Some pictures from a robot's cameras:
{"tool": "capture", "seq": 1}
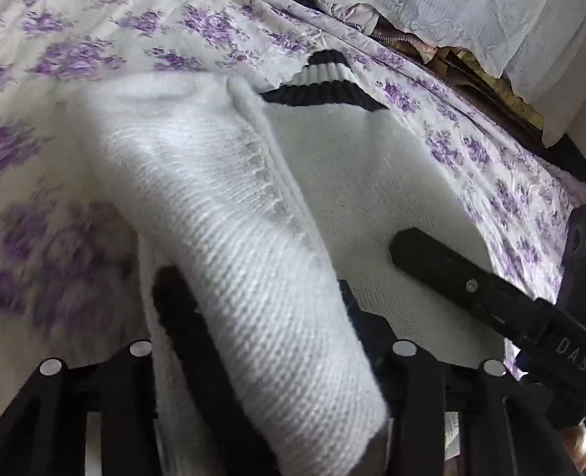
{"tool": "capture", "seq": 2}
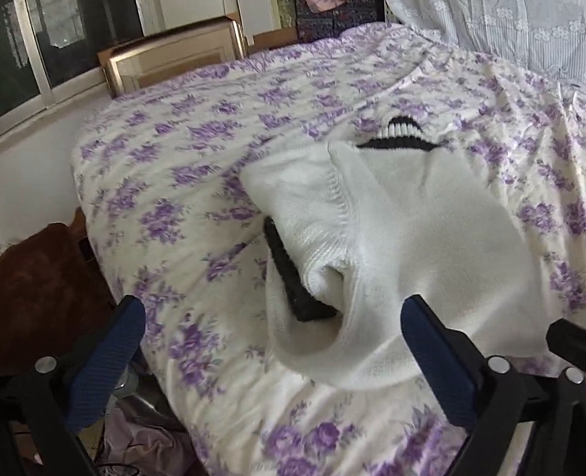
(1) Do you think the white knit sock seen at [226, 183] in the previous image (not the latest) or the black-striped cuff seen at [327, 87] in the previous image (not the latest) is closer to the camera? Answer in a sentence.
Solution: The nearer to the camera, of the white knit sock seen at [226, 183] in the previous image (not the latest) and the black-striped cuff seen at [327, 87] in the previous image (not the latest), is the white knit sock.
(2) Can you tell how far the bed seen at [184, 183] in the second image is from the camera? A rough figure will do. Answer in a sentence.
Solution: In camera coordinates, the bed seen at [184, 183] in the second image has a depth of 33 cm.
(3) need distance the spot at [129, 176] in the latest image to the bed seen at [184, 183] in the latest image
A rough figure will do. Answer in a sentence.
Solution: The spot at [129, 176] in the latest image and the bed seen at [184, 183] in the latest image are 10 cm apart.
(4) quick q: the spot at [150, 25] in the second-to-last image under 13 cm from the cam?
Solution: nope
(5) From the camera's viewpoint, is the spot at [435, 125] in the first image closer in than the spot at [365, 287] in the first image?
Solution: nope
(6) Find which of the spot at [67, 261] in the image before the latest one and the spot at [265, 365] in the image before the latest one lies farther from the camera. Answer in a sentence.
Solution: Of the pair the spot at [67, 261] in the image before the latest one and the spot at [265, 365] in the image before the latest one, the one farther out is the spot at [67, 261] in the image before the latest one.
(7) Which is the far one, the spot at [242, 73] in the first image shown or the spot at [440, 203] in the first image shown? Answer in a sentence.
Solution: Ranking the spot at [242, 73] in the first image shown and the spot at [440, 203] in the first image shown by depth, the farther comes out as the spot at [242, 73] in the first image shown.
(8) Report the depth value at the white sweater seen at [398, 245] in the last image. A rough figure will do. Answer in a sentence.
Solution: Seen from the camera, the white sweater seen at [398, 245] in the last image lies at a depth of 20 cm.
